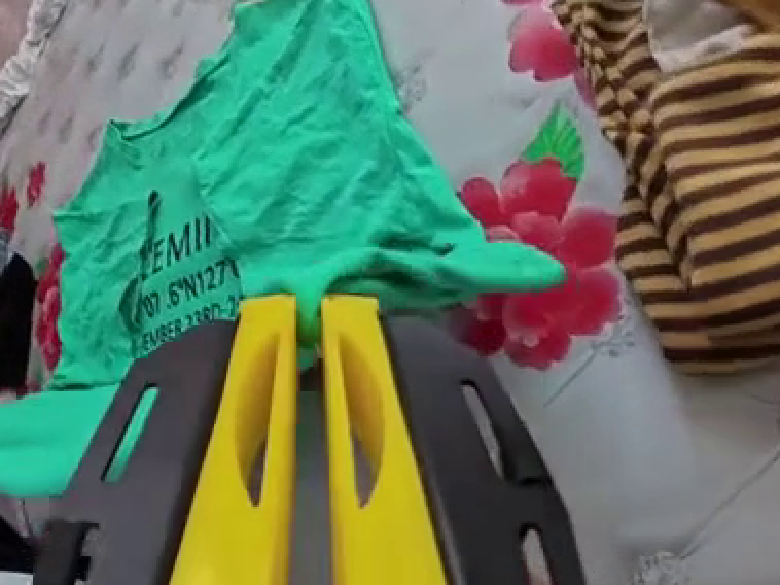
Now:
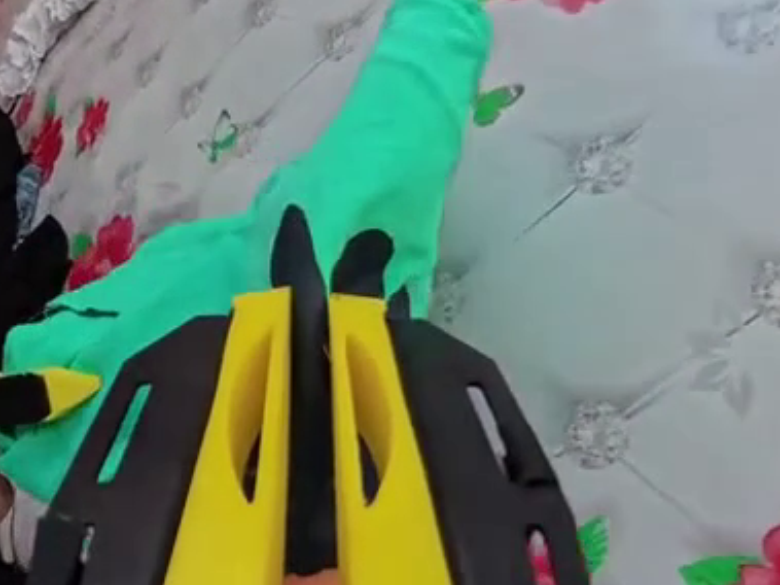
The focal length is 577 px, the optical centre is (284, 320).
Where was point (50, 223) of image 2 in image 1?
[17, 259]
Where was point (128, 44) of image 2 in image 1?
[50, 119]
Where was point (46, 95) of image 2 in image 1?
[0, 178]
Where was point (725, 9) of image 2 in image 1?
out of view
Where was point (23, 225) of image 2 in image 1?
out of view
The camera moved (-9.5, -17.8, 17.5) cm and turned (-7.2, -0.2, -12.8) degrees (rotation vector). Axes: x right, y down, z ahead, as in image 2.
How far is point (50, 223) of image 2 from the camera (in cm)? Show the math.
Match in image 1: (17, 259)
Lens distortion: too large to triangulate
Estimated depth ≈ 67.5 cm
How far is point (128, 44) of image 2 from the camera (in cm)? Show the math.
Match in image 1: (50, 119)
Lens distortion: too large to triangulate
Estimated depth ≈ 66.7 cm
